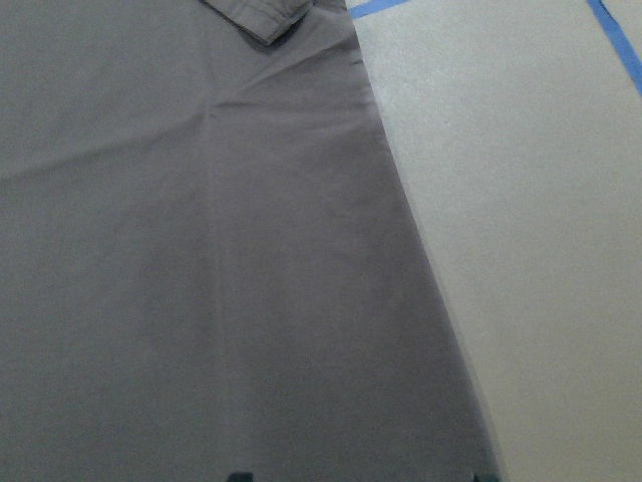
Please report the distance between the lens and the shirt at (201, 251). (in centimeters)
28.3 centimeters

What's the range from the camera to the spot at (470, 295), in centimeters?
25.2 centimeters

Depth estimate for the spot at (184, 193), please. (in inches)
11.7 inches

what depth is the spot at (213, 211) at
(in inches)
11.4 inches

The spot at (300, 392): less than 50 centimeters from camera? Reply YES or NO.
YES

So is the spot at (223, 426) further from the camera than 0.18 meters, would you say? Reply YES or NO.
YES

